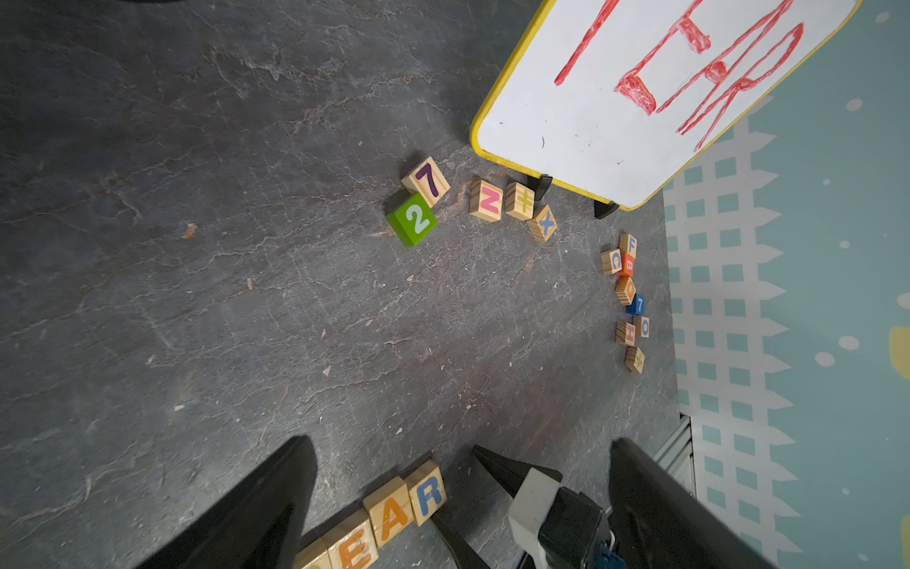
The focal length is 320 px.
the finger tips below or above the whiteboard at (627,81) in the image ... below
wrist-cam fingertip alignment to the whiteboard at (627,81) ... right by 15.1 centimetres; up by 10.5 centimetres
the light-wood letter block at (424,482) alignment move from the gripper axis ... left by 2.7 centimetres; down by 16.0 centimetres
